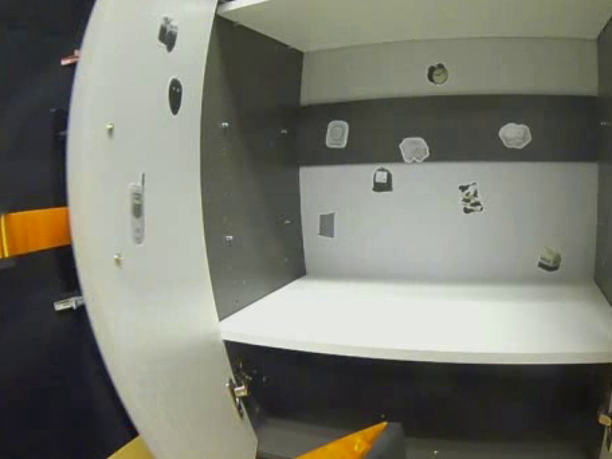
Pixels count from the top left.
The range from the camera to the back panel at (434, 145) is 62.7 centimeters.
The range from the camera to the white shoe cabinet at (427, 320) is 49.1 centimeters.
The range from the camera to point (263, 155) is 64.5 centimeters.
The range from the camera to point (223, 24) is 51.6 centimeters.
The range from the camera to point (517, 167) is 57.0 centimeters.
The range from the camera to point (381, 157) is 67.1 centimeters.
